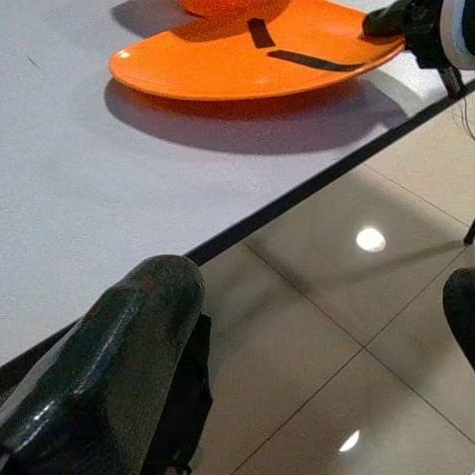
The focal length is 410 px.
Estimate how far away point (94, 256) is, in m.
0.204
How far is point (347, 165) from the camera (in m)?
0.272
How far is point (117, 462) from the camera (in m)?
0.063
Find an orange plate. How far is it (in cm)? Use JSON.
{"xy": [303, 45], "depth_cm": 36.1}
